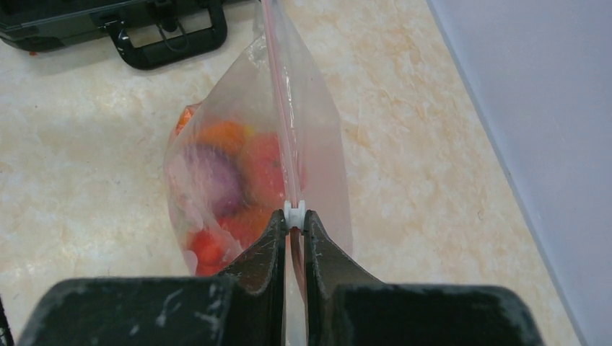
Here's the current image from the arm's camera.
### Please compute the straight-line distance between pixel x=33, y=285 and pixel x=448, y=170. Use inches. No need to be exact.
22 in

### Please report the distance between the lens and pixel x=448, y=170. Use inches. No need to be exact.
20 in

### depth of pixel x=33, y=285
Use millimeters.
316 mm

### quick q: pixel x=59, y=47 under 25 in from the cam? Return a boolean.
true

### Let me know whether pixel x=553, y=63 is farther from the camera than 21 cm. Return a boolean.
true

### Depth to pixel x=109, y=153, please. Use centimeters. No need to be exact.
36 cm

